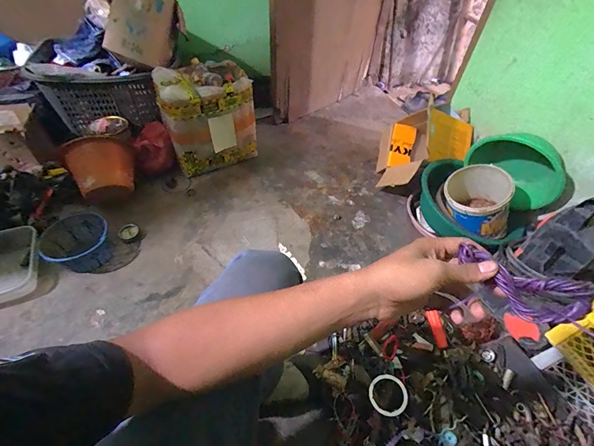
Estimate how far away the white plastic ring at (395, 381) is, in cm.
68.0
